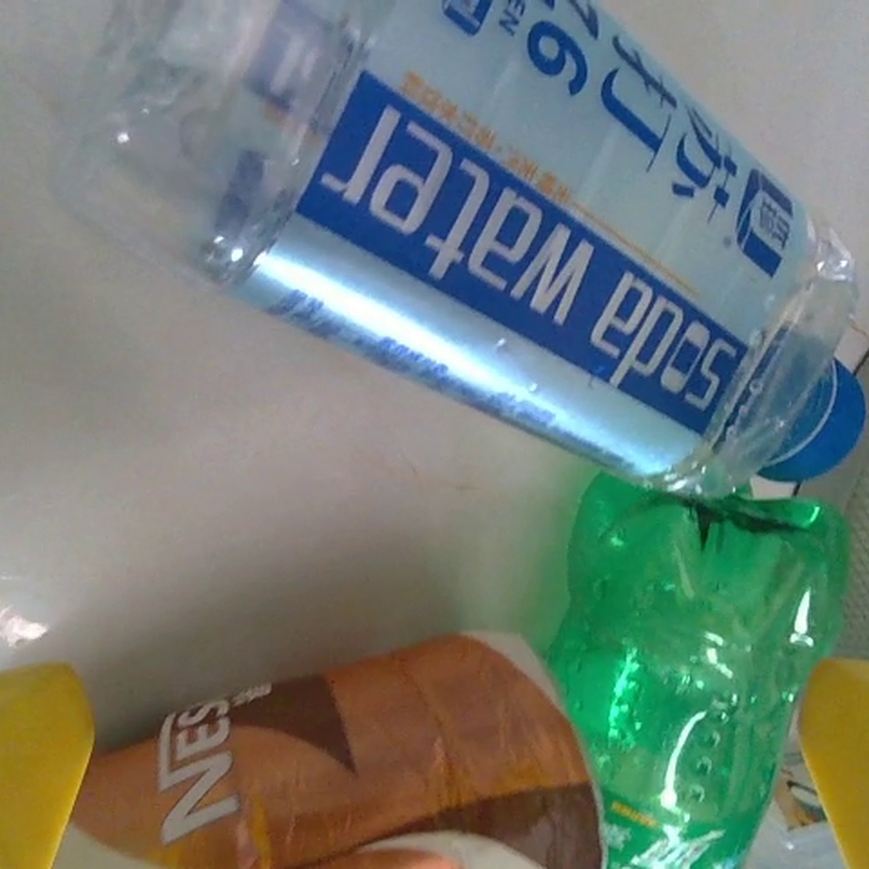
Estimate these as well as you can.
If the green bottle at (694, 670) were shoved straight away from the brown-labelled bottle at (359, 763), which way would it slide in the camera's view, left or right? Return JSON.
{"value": "right"}

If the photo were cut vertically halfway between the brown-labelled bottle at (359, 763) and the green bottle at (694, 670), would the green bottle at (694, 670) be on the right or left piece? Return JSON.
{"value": "right"}

